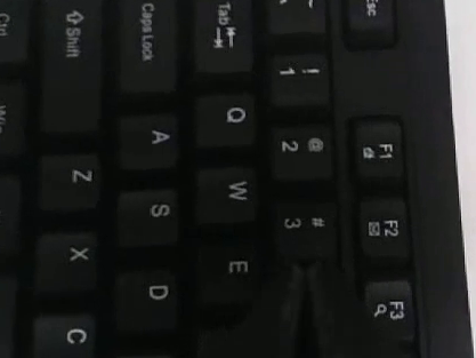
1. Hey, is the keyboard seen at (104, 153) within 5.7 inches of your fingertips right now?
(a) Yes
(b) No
(a) Yes
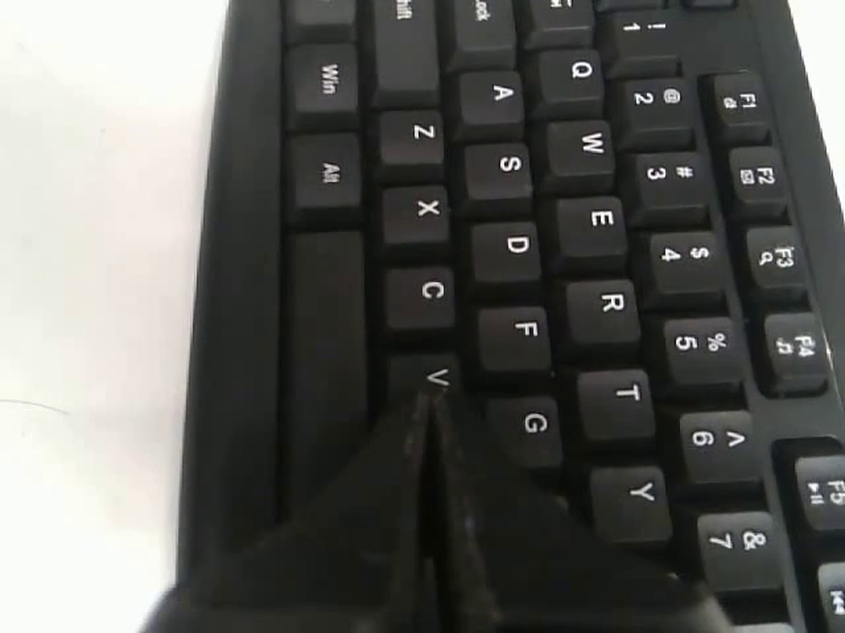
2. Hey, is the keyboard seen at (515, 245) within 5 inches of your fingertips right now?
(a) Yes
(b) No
(a) Yes
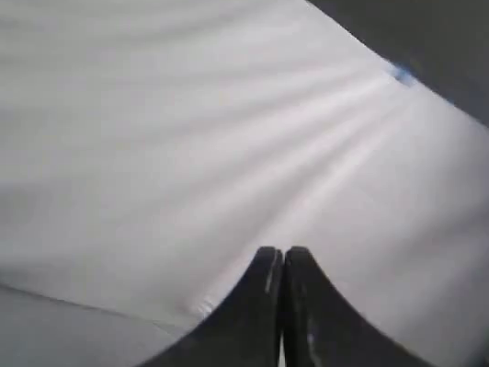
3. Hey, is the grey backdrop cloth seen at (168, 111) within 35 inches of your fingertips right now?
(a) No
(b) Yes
(b) Yes
